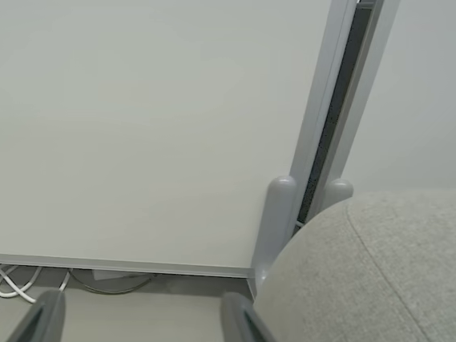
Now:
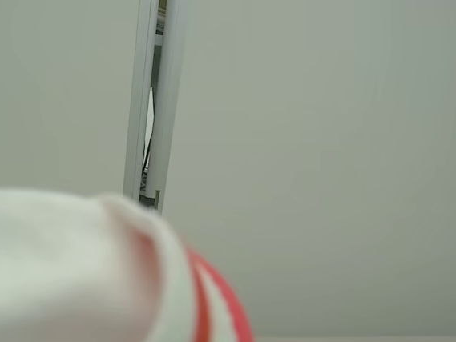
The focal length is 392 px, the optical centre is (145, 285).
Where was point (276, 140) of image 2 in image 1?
out of view
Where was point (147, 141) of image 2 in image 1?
out of view
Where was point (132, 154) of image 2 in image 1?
out of view
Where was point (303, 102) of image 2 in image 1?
out of view
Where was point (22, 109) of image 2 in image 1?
out of view
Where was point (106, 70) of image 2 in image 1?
out of view
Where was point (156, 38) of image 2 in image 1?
out of view
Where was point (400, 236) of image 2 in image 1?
out of view
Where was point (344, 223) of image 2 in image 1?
out of view
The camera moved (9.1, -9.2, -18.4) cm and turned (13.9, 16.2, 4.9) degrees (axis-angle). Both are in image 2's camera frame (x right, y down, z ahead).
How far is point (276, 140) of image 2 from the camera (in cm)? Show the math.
Match in image 1: out of view, so can't triangulate
Estimated depth ≈ 71.7 cm
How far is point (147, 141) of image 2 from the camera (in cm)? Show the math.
Match in image 1: out of view, so can't triangulate
Estimated depth ≈ 68.4 cm
